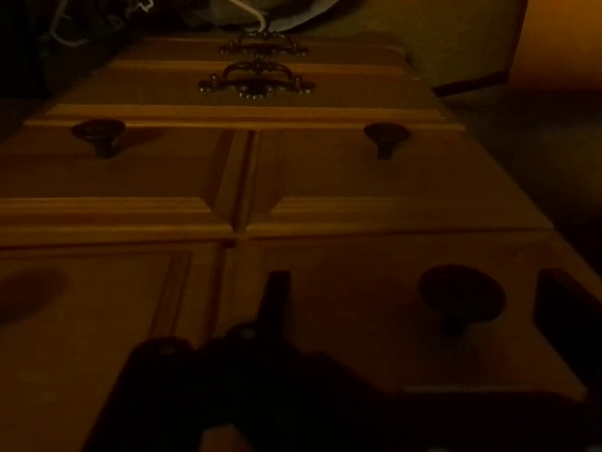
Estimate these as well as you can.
Could you figure out which of point (64, 54) and the narrow stem at (453, 324) is farther away? -> point (64, 54)
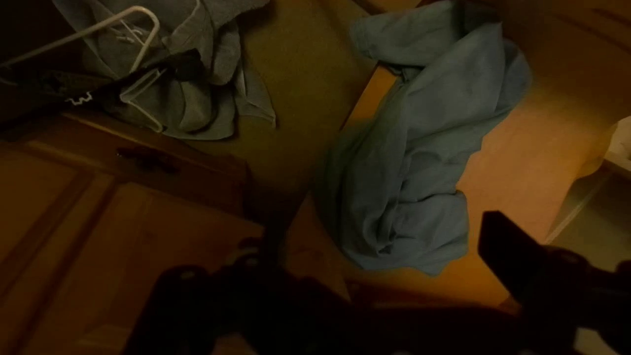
Could you figure out which of point (560, 186) and the blue-grey cloth at (414, 158) is farther away? -> point (560, 186)
